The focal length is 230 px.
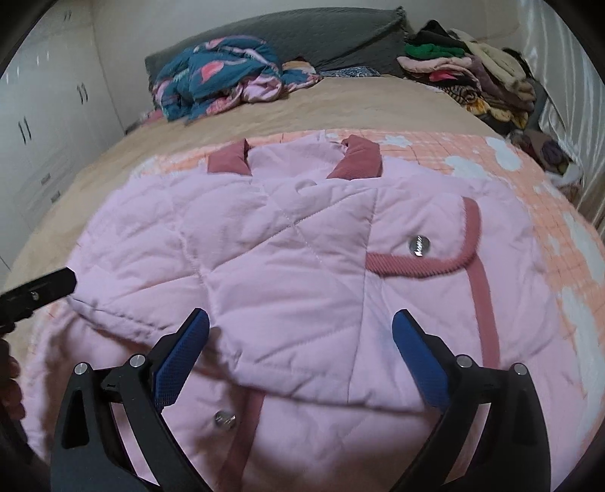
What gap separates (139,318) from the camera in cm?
10.8

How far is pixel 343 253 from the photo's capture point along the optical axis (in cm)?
13.6

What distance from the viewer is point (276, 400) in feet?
0.363

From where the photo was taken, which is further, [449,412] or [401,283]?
[401,283]

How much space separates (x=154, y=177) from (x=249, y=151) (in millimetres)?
143

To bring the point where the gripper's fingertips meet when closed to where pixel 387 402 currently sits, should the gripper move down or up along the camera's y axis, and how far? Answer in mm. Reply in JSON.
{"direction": "down", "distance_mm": 35}

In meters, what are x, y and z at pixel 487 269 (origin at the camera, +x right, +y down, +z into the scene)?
(0.123, 0.014, 0.118)

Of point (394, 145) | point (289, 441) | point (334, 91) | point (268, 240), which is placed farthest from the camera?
point (334, 91)

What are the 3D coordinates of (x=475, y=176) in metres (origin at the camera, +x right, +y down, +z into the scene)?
(0.284, -0.118, 0.289)

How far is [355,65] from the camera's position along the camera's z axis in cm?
124.8

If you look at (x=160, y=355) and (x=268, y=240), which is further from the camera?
(x=268, y=240)

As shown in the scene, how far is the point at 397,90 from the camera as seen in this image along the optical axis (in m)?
0.800

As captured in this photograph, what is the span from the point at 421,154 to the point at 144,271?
0.424 m

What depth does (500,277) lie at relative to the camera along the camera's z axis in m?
0.111

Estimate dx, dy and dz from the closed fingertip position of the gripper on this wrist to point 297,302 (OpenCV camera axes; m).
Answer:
(-0.003, -0.010, -0.015)

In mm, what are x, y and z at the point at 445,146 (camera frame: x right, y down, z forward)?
(289, -204, 367)

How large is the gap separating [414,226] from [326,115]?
0.526 metres

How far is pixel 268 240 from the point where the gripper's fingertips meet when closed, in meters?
0.048

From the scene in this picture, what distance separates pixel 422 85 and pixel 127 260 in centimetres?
150.9

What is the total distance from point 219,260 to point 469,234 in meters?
0.158

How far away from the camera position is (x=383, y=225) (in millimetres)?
145

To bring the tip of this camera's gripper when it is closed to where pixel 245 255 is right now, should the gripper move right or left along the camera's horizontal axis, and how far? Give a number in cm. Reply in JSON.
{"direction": "left", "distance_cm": 3.4}

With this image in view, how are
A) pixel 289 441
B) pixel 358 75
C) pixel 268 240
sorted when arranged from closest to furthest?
pixel 289 441 < pixel 268 240 < pixel 358 75

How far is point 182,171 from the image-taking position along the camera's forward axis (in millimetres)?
390

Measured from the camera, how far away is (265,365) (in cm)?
10.1

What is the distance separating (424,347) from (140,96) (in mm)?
2722

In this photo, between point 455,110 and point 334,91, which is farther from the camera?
point 334,91
